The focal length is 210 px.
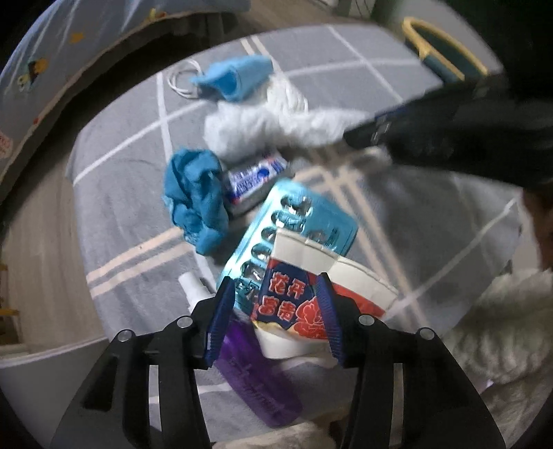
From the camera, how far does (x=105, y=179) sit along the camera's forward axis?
16.2 cm

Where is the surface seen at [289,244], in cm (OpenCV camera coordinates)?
(0.7, 0.9, 12.1)

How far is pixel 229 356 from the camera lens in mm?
110

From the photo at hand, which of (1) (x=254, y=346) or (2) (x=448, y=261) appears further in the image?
(2) (x=448, y=261)

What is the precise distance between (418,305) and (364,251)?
7.1 centimetres

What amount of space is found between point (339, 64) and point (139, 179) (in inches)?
9.81

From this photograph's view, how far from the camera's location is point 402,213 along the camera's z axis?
157 mm

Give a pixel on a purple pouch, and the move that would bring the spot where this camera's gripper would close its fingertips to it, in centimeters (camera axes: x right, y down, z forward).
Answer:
(259, 387), offset (-1.1, 6.5, -2.4)

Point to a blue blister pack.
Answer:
(305, 214)

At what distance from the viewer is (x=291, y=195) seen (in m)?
0.15

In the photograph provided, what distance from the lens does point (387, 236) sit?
0.15 meters

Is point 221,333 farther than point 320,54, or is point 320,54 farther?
point 320,54

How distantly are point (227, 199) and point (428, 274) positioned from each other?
0.576 feet

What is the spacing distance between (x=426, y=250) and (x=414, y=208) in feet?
0.12

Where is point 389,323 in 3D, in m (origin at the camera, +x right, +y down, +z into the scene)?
(0.089, 0.076, 0.139)

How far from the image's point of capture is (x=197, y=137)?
17.0cm

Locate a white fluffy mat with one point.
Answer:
(500, 331)

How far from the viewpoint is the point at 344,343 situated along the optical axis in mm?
66

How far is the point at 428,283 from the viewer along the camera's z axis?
5.68 inches
